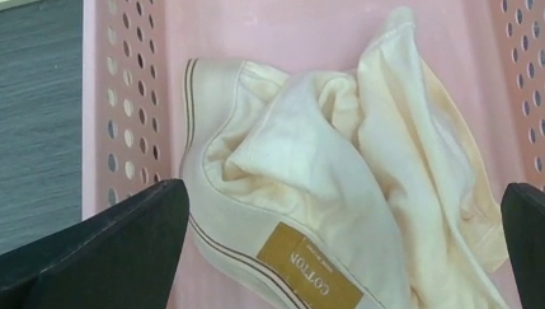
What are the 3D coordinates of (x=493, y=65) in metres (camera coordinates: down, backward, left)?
(-0.051, -0.297, -0.126)

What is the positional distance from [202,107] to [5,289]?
0.723ft

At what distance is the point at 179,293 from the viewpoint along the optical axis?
0.30 m

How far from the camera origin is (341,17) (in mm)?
317

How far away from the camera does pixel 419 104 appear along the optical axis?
243 mm

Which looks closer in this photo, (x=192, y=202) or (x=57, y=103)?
(x=192, y=202)

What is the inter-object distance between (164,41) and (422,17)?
150 mm

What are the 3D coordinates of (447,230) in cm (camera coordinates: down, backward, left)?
(3.4, -24.1, -7.9)

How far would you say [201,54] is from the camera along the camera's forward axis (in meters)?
0.33

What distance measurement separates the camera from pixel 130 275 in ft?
0.40

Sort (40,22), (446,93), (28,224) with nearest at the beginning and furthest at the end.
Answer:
1. (446,93)
2. (28,224)
3. (40,22)

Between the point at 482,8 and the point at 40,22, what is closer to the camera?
the point at 482,8

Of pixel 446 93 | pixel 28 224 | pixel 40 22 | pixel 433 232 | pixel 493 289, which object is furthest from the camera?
pixel 40 22

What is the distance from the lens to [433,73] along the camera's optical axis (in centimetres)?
29.3

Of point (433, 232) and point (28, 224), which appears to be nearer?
point (433, 232)

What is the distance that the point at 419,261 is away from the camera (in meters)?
0.24

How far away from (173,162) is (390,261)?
5.41 inches

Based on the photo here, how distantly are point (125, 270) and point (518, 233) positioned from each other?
3.62 inches

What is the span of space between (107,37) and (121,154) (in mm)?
53

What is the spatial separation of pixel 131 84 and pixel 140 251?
0.16m

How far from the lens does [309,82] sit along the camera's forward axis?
0.858ft

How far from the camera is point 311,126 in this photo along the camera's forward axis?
24.6 centimetres

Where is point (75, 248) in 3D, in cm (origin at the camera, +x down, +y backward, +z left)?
(1.6, -10.2, 3.4)
